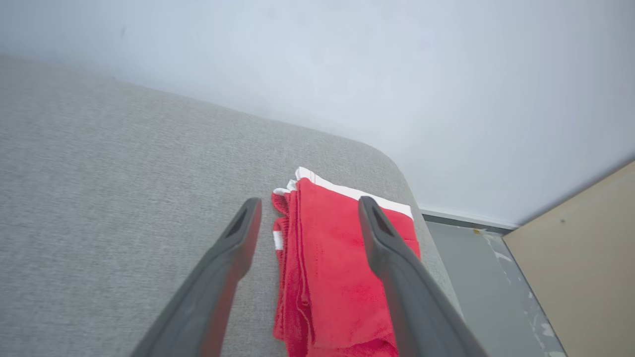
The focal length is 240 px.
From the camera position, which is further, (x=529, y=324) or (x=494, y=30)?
(x=529, y=324)

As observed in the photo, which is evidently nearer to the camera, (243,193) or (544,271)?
(243,193)

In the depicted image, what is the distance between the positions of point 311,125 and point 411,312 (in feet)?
1.585

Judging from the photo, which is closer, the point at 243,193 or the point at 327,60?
the point at 243,193

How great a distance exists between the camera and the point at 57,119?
8.35 inches

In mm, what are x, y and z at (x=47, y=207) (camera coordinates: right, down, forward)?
(-196, 8, 165)

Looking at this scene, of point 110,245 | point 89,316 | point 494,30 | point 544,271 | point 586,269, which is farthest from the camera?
point 544,271

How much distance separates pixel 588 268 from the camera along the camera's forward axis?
2.217ft

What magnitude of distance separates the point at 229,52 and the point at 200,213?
317 mm

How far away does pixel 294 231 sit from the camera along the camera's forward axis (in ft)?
0.618

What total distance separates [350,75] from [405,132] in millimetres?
186

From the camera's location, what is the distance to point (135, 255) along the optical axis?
0.556 ft

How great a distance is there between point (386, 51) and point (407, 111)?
0.440 feet

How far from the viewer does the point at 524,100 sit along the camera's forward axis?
0.486m

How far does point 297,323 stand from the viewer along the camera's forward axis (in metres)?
0.161

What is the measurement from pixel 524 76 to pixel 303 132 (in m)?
0.445

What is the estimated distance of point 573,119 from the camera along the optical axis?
52.4cm

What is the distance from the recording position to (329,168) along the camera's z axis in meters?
0.319

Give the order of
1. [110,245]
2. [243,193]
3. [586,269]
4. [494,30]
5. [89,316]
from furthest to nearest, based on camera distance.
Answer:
1. [586,269]
2. [494,30]
3. [243,193]
4. [110,245]
5. [89,316]

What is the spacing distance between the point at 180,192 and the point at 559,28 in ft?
2.053

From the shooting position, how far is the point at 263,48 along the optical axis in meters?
0.394

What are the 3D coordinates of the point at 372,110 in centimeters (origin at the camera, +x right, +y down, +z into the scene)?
(11.1, -17.5, 49.3)

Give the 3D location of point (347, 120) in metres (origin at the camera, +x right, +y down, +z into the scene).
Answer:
(0.060, -0.159, 0.508)
